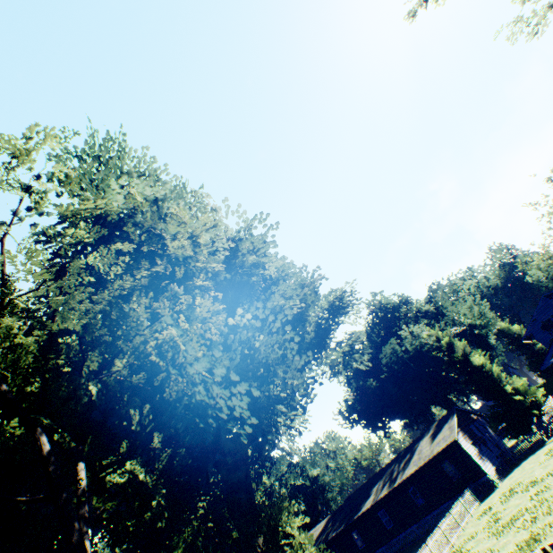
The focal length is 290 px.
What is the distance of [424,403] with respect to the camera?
41676 mm

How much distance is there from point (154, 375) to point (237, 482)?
13610 mm

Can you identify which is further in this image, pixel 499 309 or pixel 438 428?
pixel 499 309

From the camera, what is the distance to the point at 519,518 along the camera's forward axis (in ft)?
53.6

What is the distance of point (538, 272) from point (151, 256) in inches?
3722

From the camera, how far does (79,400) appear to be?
357 inches

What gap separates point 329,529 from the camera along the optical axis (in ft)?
136

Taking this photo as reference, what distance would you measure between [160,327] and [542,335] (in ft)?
155

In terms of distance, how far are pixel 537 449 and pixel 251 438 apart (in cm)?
2760

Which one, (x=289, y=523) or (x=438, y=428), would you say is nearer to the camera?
(x=289, y=523)

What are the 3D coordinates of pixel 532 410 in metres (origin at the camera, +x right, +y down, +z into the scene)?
(27.82, 14.57, 31.52)

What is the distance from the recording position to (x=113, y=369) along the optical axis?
437 inches

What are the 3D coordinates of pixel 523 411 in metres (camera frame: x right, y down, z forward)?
(26.68, 14.63, 31.43)

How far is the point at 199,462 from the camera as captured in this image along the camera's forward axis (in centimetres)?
1649

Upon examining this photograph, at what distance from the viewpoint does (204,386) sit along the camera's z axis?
1276 centimetres

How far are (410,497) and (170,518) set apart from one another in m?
24.2

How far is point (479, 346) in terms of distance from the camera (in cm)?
4925

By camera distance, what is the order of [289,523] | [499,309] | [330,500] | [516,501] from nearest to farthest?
[289,523]
[516,501]
[330,500]
[499,309]

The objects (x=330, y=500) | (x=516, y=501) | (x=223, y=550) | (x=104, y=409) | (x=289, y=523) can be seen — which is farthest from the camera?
(x=330, y=500)

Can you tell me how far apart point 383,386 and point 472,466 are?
60.4 ft

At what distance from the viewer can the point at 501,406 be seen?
32754 mm

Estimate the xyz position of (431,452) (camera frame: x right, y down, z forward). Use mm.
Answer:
(15690, 17838, 29253)

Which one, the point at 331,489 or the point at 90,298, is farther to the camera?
the point at 331,489
